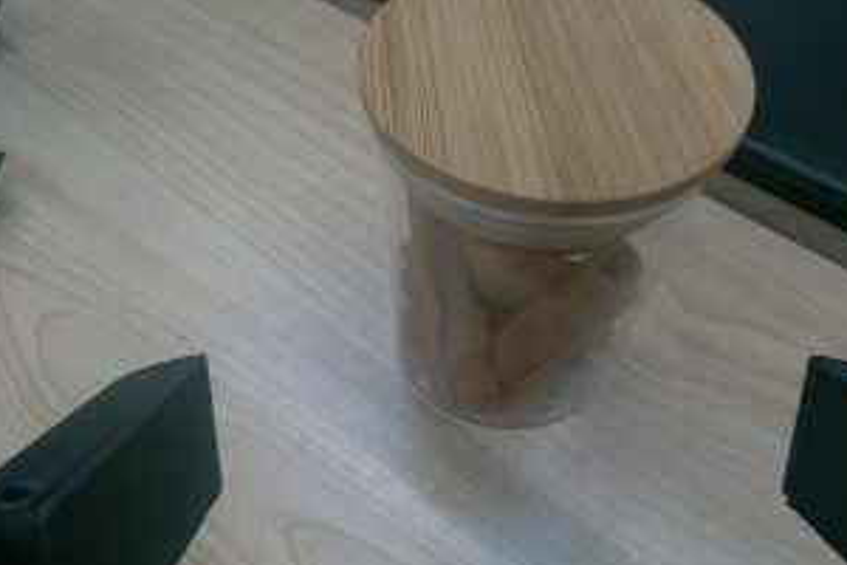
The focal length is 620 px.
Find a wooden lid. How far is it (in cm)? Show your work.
Location: (563, 103)
Edge pixels: (365, 105), (752, 105)
Span in the image = 752 - 365 = 387 px
True span ≈ 5.8 cm
Distance from the camera = focal length * true span / span in the image = 620 * 5.8 / 387 = 9.3 cm
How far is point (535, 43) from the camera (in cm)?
9.9
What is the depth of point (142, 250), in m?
0.162
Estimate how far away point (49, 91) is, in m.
0.200
